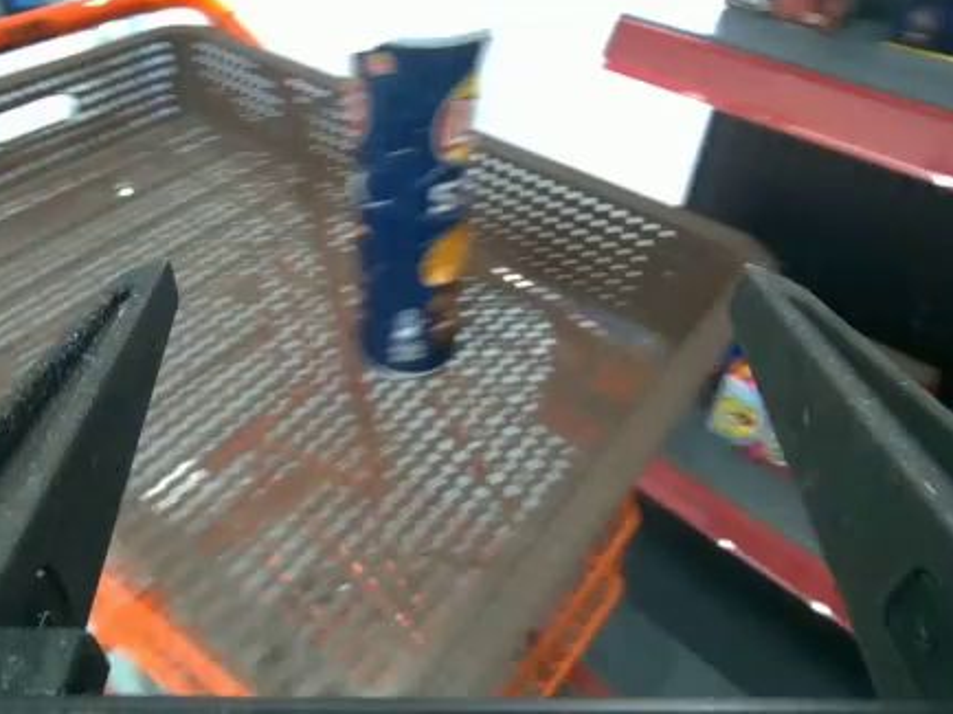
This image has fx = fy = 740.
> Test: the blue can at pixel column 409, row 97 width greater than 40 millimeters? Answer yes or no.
Yes
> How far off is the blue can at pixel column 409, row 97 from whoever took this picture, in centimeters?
About 29.9 centimeters
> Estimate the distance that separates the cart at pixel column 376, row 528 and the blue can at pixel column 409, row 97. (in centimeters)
About 20.8 centimeters
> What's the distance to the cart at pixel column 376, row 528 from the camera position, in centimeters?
About 37.2 centimeters
